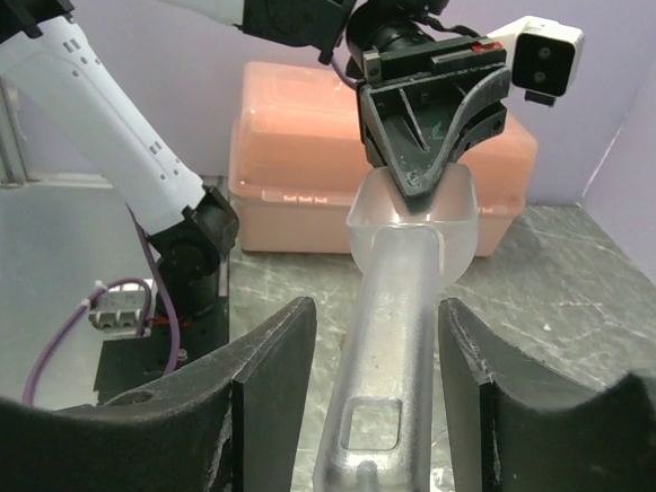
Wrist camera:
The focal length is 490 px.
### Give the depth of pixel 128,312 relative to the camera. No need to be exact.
58 cm

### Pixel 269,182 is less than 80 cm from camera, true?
yes

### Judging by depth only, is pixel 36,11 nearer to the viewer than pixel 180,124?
yes

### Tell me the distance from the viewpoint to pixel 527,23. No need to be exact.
32 cm

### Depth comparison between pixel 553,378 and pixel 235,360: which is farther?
pixel 235,360

